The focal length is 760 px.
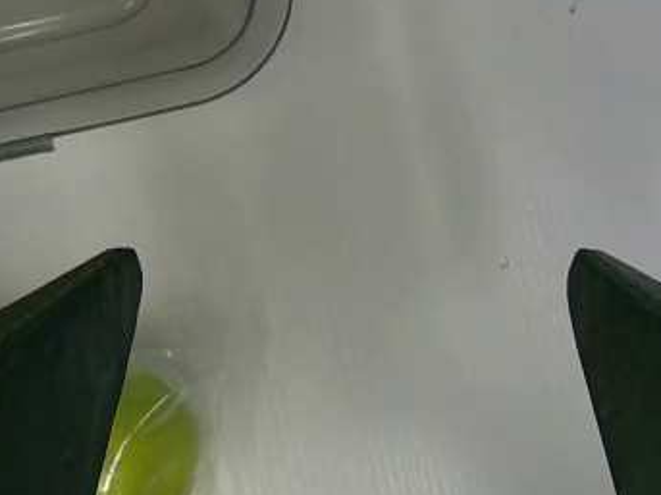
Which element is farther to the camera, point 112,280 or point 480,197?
point 480,197

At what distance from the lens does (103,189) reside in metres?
0.35

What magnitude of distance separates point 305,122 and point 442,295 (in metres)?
0.10

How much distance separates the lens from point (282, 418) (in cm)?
35.0

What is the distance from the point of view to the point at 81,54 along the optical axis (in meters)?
0.34

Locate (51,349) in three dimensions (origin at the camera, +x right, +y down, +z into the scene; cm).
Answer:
(-4.0, 1.5, 11.2)

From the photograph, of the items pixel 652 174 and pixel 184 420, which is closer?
pixel 184 420

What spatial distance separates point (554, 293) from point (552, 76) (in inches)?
3.93

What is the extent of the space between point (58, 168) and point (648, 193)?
0.27 m

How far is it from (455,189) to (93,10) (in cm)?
18.5

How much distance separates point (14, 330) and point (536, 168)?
0.28 m

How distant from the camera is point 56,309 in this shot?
114mm

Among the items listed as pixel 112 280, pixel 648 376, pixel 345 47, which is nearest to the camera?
pixel 648 376

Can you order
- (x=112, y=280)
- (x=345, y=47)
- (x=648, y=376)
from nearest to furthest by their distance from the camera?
(x=648, y=376) → (x=112, y=280) → (x=345, y=47)

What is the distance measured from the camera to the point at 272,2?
252 millimetres

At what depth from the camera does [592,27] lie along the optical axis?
1.101ft

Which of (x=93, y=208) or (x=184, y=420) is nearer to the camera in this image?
(x=184, y=420)

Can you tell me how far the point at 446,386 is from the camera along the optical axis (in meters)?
0.35

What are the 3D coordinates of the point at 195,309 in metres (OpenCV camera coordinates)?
(-0.061, 0.027, 0.348)

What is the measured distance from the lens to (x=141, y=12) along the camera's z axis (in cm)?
34.0

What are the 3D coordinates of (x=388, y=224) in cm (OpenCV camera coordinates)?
(2.6, -1.1, 34.3)

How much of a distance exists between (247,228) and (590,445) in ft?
0.61

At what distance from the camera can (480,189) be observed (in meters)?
0.34
